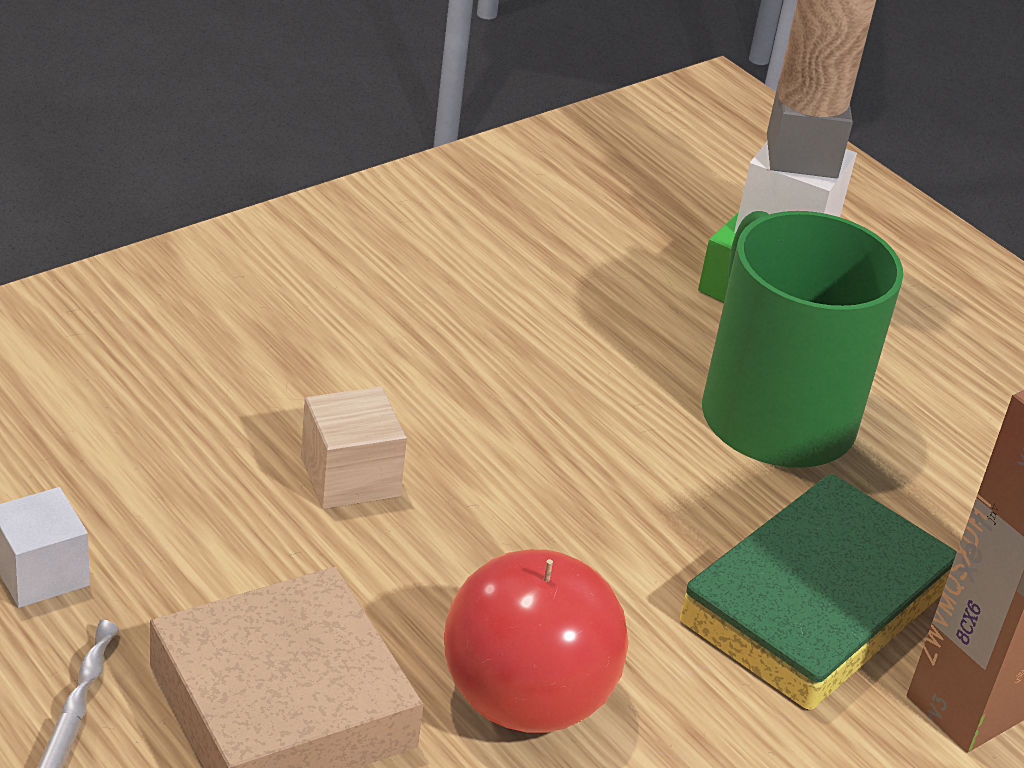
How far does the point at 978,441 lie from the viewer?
101.8cm

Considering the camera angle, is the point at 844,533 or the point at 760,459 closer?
the point at 844,533

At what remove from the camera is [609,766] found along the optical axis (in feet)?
2.705

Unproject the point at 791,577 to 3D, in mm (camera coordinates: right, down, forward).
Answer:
(124, 86, 889)

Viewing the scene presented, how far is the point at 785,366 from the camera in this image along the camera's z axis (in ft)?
3.111

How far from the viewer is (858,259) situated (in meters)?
0.987

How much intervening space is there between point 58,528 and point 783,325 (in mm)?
342

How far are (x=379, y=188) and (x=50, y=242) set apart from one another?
3.927 feet

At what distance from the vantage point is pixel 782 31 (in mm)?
2290

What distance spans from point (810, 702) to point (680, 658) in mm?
60

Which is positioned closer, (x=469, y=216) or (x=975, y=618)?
(x=975, y=618)

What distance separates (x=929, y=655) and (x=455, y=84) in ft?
5.329

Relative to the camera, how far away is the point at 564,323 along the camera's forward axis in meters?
1.055

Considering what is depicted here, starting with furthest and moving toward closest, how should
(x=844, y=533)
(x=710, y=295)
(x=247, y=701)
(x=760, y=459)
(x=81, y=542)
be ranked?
(x=710, y=295) → (x=760, y=459) → (x=844, y=533) → (x=81, y=542) → (x=247, y=701)

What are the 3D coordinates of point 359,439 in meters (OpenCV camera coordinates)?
(-0.069, 0.025, 0.907)

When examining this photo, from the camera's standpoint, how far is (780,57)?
2.308m

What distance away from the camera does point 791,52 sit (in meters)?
1.011

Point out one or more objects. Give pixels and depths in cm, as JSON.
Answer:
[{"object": "cube", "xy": [42, 547], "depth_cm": 84.1}, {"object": "block", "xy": [353, 447], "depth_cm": 90.5}]
